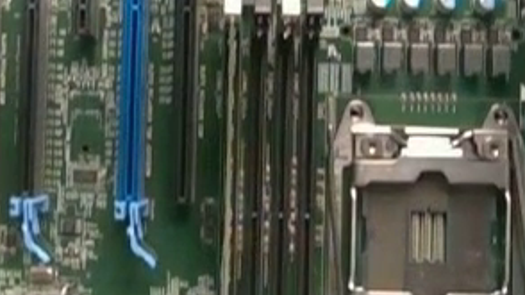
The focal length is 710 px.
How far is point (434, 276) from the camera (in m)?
0.272
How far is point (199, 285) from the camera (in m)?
0.280
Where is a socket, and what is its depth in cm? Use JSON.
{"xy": [425, 235], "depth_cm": 27.4}
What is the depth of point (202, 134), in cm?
28.3
